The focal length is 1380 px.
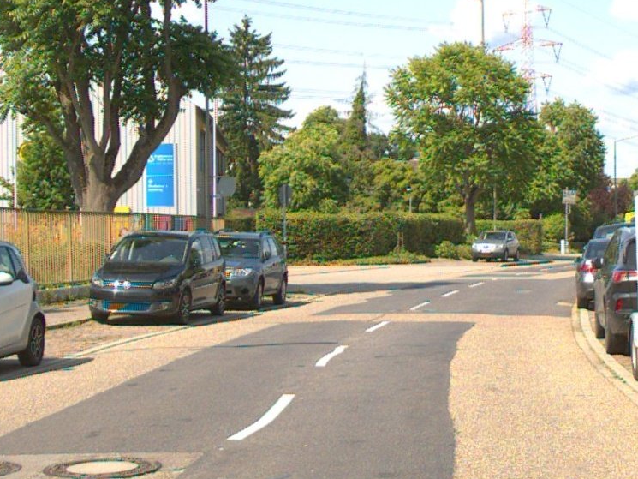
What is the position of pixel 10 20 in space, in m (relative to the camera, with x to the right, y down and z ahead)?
(-8.12, -5.50, 36.91)

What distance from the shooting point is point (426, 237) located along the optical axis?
7492 cm

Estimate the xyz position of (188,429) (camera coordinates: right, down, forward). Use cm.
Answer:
(-105, 146, 1122)

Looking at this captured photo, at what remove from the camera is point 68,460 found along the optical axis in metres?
9.60

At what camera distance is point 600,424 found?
37.2 ft

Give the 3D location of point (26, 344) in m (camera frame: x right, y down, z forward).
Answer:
(-3.59, 1.22, 17.15)

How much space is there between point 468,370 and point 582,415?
408cm

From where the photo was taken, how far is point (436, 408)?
1239 cm

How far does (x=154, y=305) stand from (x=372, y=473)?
1632cm

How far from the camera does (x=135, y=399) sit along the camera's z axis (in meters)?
13.4

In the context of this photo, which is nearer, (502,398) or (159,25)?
(502,398)

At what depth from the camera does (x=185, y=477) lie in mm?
8916

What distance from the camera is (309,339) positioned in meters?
21.3

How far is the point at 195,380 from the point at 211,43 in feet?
74.7

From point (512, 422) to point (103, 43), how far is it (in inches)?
1006

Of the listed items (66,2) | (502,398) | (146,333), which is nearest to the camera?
(502,398)

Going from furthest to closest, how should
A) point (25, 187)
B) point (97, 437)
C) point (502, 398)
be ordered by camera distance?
point (25, 187)
point (502, 398)
point (97, 437)

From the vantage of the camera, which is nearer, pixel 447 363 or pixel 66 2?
pixel 447 363

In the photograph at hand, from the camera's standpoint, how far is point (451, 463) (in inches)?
363

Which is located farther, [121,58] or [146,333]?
[121,58]

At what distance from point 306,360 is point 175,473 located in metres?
8.37

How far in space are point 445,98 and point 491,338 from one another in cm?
5891

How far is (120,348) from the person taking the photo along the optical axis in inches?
812
